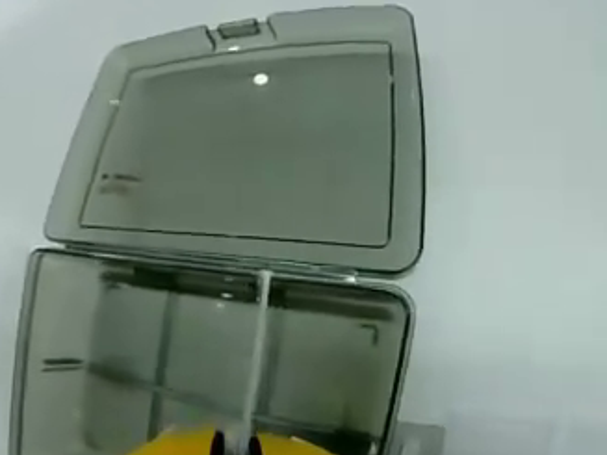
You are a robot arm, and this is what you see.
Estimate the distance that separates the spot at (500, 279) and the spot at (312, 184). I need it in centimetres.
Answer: 8.5
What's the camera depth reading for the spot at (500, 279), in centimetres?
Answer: 14.6
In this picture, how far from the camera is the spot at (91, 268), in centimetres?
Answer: 18.0
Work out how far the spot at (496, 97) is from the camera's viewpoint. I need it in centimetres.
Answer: 16.3
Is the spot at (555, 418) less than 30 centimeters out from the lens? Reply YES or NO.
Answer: YES
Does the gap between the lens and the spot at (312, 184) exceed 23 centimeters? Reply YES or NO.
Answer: NO
